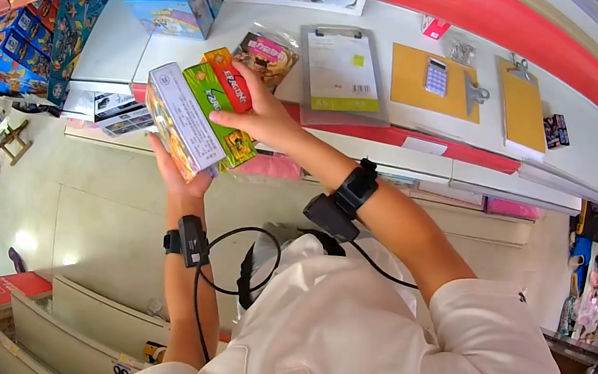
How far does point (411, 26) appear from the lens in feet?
1.798

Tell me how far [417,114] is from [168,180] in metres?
0.460

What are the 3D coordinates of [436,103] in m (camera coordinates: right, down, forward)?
(0.282, -0.167, 0.531)

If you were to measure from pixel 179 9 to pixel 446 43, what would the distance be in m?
0.559

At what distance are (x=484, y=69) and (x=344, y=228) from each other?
541mm

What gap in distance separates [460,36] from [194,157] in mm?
607

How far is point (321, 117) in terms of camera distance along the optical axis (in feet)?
1.635

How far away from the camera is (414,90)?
53.1cm

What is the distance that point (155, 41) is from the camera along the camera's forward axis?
50.8 centimetres

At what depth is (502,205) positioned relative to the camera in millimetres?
1268

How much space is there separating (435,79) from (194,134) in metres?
0.482

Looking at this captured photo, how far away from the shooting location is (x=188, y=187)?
41.9cm

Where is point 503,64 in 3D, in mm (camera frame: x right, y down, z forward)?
(513, -295, 543)

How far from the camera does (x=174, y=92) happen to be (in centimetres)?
32.0

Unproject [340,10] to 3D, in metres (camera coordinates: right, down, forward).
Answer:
(0.089, -0.370, 0.527)

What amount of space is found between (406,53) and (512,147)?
1.084 ft

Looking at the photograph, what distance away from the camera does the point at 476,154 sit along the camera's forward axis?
21.58 inches

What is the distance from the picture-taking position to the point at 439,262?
0.283 meters
